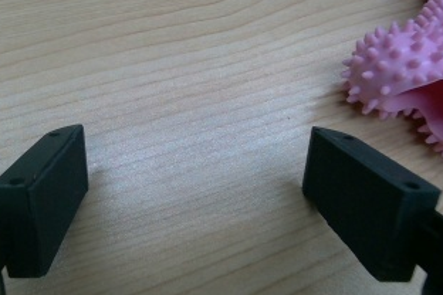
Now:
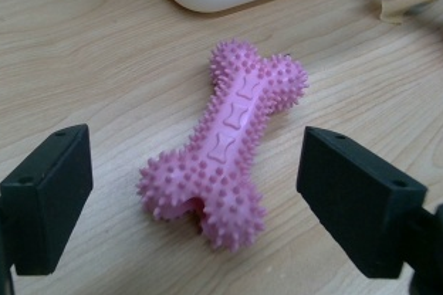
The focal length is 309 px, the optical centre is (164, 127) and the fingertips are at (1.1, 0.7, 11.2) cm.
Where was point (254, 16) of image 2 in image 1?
out of view
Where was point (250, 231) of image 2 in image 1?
out of view
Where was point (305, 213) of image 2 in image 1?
out of view
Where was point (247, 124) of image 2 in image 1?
out of view
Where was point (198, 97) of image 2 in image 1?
out of view
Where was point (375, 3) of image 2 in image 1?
out of view
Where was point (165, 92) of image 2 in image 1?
out of view
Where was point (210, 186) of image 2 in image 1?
out of view
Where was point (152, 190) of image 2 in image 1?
[370, 70]
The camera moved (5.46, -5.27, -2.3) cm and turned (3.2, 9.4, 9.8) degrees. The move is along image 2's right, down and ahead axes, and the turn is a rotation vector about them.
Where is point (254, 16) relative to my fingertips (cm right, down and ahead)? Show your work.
Same point in image 1: out of view, so can't triangulate
Depth ≈ 23.8 cm
Right of the camera = (x - centre x) * depth / focal length = (254 - 164) * 23.8 / 309 = 6.9 cm
Down from the camera = (y - centre y) * depth / focal length = (16 - 127) * 23.8 / 309 = -8.5 cm
Offset = (right, down, depth) - fingertips = (6.9, -8.5, 23.8) - (1.1, 0.7, 11.2) = (5.8, -9.2, 12.6) cm
If I closed now, would that point be between the fingertips? no
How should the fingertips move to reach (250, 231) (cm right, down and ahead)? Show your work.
Same point in image 1: out of view, so can't triangulate
Depth ≈ 13.0 cm
Right of the camera = (x - centre x) * depth / focal length = (250 - 164) * 13.0 / 309 = 3.6 cm
Down from the camera = (y - centre y) * depth / focal length = (231 - 127) * 13.0 / 309 = 4.4 cm
Offset = (right, down, depth) - fingertips = (3.6, 4.4, 13.0) - (1.1, 0.7, 11.2) = (2.5, 3.7, 1.8) cm
If I closed now, would that point be between the fingertips? no
